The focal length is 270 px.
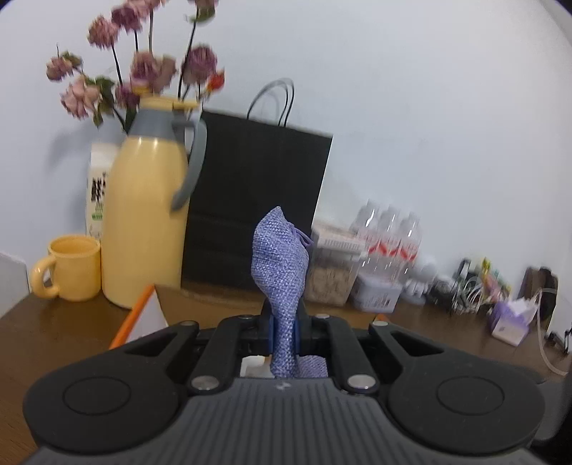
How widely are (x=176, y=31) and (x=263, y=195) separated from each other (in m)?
0.47

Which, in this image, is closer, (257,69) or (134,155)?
(134,155)

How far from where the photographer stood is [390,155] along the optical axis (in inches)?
24.00

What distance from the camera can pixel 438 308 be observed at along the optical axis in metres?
0.64

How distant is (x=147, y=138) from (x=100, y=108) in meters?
0.17

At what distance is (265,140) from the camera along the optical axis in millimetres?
468

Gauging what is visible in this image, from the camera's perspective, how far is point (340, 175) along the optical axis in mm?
610

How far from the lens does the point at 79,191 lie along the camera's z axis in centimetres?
52.7

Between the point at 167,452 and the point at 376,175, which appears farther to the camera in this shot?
the point at 376,175

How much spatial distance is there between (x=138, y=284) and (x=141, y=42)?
572 millimetres

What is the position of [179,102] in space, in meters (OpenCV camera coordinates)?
(-0.145, -0.188, 0.313)

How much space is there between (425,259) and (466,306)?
0.23 meters

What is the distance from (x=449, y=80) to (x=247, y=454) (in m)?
0.87

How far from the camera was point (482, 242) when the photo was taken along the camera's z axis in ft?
2.36

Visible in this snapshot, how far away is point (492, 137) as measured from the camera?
2.056 feet

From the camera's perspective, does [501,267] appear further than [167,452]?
Yes

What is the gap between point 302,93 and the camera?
1.787 feet

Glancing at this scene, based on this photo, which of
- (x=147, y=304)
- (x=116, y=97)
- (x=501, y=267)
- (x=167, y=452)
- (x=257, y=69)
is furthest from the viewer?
(x=501, y=267)

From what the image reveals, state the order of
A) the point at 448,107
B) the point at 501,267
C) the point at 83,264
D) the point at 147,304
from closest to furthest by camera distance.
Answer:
1. the point at 147,304
2. the point at 83,264
3. the point at 448,107
4. the point at 501,267

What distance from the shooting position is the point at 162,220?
342 mm

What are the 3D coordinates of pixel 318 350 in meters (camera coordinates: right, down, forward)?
(0.013, 0.043, 0.096)

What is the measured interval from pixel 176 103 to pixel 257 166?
0.20 meters

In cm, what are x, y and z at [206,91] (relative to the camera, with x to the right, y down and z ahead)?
(-11.0, -20.9, 32.6)
